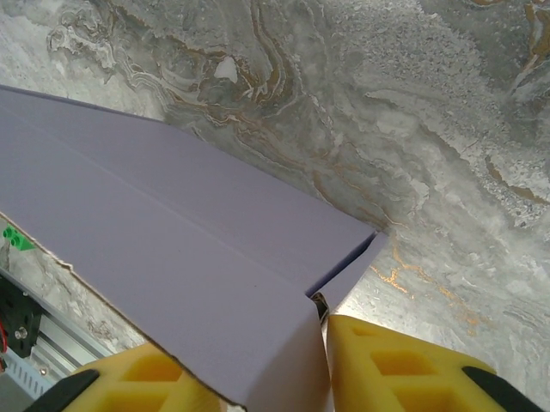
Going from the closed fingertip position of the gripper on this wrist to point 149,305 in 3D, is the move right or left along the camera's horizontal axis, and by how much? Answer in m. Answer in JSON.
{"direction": "left", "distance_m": 0.028}

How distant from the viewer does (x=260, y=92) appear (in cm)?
24.7

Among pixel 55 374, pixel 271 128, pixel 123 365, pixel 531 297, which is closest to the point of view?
pixel 123 365

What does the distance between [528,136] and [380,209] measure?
89 millimetres

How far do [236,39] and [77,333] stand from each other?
1.112 ft

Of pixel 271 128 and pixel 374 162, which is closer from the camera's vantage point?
pixel 374 162

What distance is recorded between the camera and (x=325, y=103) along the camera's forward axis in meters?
0.23

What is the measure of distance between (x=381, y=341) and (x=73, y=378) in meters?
0.06

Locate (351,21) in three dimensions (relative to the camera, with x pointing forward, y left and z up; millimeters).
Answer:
(216, -49, 120)

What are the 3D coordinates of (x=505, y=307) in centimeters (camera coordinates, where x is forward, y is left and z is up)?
(19.2, -13.3, -5.9)

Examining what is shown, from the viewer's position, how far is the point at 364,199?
8.72 inches

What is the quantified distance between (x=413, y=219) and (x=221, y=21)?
20.3 centimetres

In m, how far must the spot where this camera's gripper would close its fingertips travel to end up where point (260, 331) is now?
0.02

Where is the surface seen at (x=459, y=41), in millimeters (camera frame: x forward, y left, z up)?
(192, -106, 95)

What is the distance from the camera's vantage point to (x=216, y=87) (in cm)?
26.2

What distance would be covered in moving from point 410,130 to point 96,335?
353 millimetres

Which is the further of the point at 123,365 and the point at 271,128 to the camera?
the point at 271,128

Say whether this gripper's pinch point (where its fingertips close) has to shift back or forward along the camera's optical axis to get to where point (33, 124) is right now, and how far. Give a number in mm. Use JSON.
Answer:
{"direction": "forward", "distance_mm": 54}

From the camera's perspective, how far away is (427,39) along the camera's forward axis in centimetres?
19.9

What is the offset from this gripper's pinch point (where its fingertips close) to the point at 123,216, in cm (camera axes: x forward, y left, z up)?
(0.9, 4.8, 3.2)

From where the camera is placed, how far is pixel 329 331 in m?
0.09

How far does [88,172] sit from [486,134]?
202mm

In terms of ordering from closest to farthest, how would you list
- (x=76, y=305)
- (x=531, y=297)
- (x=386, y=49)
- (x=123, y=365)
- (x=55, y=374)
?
(x=123, y=365), (x=531, y=297), (x=386, y=49), (x=76, y=305), (x=55, y=374)

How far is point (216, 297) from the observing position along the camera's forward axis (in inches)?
3.20

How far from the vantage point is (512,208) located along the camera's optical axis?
0.19m

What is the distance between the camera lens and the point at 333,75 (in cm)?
22.4
